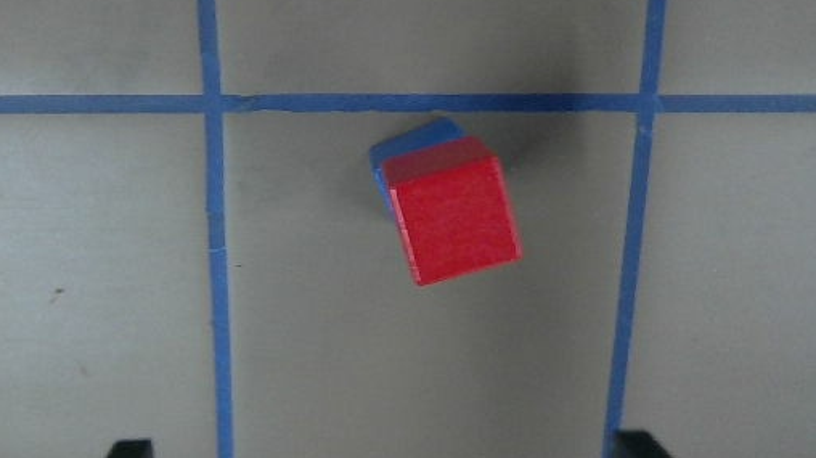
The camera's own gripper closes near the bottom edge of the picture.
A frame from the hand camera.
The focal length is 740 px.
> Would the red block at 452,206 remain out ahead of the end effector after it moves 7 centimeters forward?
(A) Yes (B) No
A
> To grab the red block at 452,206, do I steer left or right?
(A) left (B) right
B
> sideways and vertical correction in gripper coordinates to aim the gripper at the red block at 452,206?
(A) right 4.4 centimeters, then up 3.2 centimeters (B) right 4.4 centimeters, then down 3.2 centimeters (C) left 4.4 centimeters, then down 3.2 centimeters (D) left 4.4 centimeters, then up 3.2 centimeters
A
